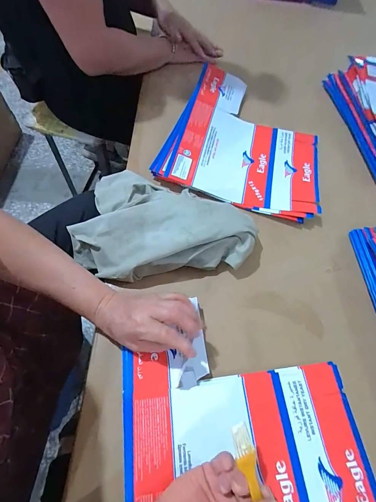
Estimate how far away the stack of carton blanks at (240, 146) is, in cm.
55.5
